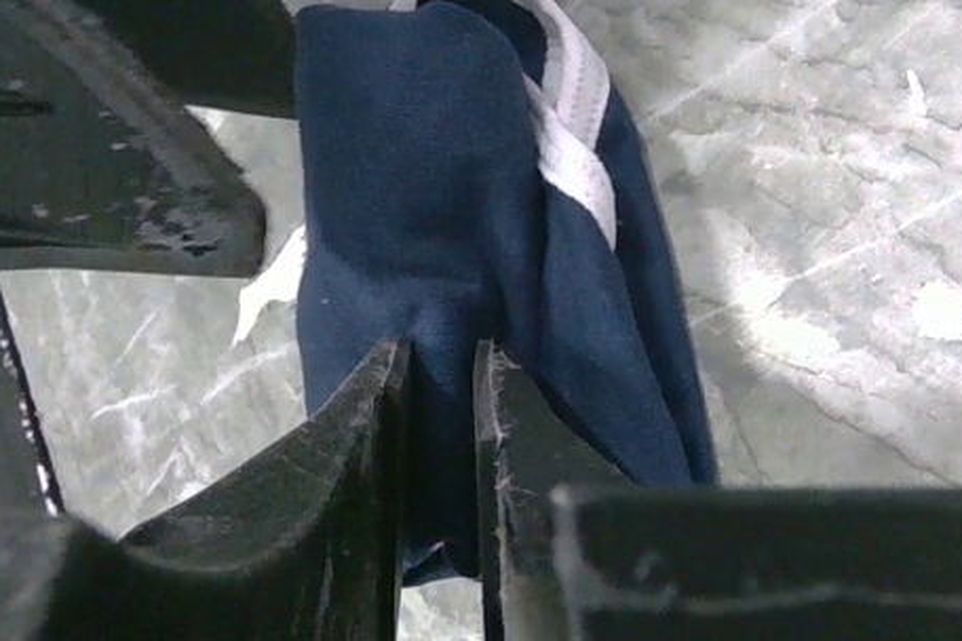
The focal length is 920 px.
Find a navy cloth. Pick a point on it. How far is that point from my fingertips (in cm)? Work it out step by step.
Where the fingertips would meet: at (451, 364), depth ≈ 14.9 cm
Navy cloth: at (460, 258), depth ≈ 14.7 cm
Ahead = object depth - fingertip depth = 14.7 - 14.9 = -0.2 cm
Right of the fingertips ≈ 0.2 cm
Down from the fingertips ≈ -1.7 cm
Total distance = sqrt(ahead^2 + right^2 + down^2) = sqrt((-0.2)^2 + 0.2^2 + (-1.7)^2) = 1.7 cm
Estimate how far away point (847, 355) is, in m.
0.128
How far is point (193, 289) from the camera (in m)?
0.249
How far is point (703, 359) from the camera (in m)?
0.143
